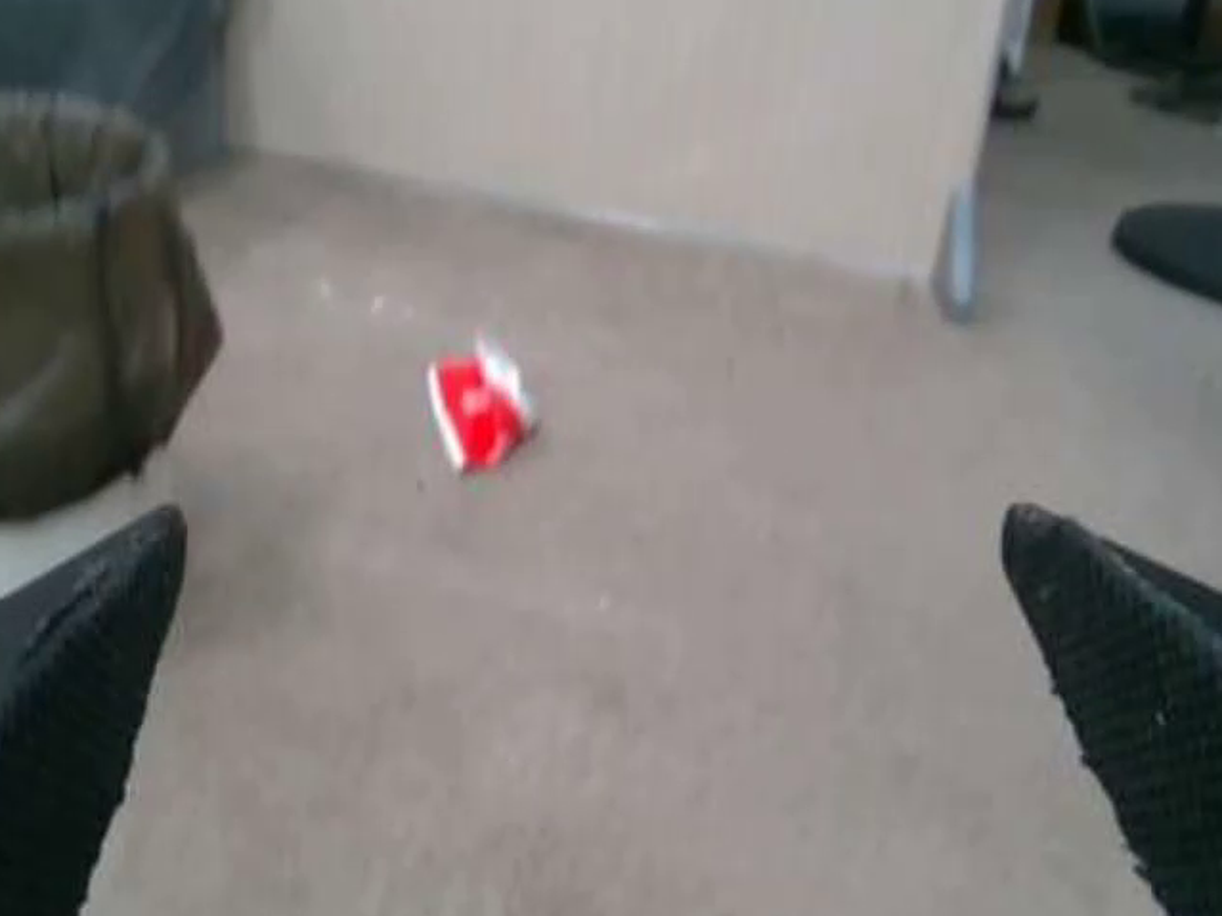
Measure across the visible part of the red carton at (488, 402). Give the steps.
Actual span ≈ 9.7 cm
Edges: (436, 425), (524, 387)
Span in pixels = √((524 − 436)² + (425 − 387)²) = 96 px
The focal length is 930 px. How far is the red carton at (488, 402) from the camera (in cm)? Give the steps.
Depth = focal length × actual span / span in pixels = 930 × 9.7 / 96 = 94.0 cm
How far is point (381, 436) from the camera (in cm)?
95.5
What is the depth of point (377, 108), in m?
1.63
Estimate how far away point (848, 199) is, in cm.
145.3
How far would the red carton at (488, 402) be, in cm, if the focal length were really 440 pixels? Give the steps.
Depth = focal length × actual span / span in pixels = 440 × 9.7 / 96 = 44.5 cm
